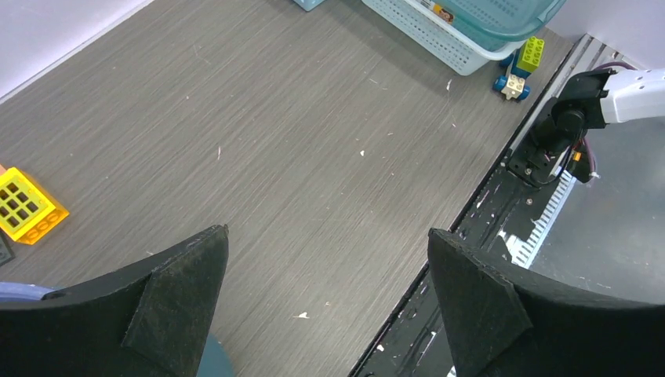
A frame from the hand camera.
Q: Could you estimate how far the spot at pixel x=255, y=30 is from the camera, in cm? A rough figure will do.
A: about 65 cm
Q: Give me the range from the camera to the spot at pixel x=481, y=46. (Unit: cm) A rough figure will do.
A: about 56 cm
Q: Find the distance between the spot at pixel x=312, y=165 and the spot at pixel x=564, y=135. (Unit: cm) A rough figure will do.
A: about 42 cm
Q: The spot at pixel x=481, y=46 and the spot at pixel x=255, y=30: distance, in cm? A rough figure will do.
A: about 41 cm
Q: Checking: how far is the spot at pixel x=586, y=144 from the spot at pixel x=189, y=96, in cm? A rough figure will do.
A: about 72 cm
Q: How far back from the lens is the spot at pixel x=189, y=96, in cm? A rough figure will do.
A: about 59 cm
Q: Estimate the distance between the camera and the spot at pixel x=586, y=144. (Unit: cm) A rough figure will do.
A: about 62 cm
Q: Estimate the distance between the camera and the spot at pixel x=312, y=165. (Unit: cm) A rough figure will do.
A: about 57 cm
